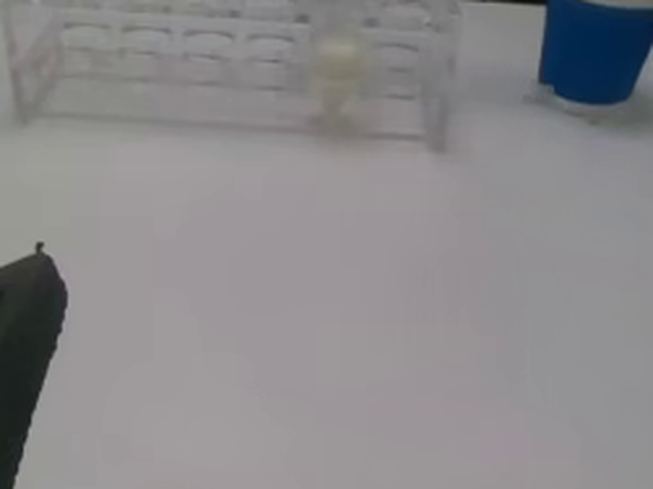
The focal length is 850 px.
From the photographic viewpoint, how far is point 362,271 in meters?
0.380

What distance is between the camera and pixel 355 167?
0.457 m

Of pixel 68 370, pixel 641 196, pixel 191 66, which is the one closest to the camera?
pixel 68 370

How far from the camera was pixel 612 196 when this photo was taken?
0.448 m

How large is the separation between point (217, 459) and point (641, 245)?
0.240 m

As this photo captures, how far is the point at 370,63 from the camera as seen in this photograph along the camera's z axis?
473 mm

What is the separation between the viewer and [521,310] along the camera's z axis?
0.364m

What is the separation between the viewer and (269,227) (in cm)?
40.5

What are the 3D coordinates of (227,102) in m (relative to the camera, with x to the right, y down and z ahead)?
(-0.057, -0.081, 0.498)

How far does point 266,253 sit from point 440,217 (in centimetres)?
9.2

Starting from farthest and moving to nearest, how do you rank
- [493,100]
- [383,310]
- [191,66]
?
1. [493,100]
2. [191,66]
3. [383,310]

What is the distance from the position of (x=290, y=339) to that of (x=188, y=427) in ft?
0.201

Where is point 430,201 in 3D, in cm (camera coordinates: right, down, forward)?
(5.3, -2.1, 43.4)

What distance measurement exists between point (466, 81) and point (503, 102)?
0.034 m

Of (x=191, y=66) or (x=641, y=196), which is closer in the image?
(x=641, y=196)

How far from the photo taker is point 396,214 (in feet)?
1.380

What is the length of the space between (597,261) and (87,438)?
0.245 meters

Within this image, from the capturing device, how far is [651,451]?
0.302 metres

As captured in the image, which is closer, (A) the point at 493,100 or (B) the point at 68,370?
(B) the point at 68,370

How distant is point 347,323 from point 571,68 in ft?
0.833

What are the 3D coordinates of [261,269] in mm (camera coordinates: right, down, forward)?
(-29, 11, 377)

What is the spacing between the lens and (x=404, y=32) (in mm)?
478

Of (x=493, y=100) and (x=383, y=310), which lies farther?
(x=493, y=100)
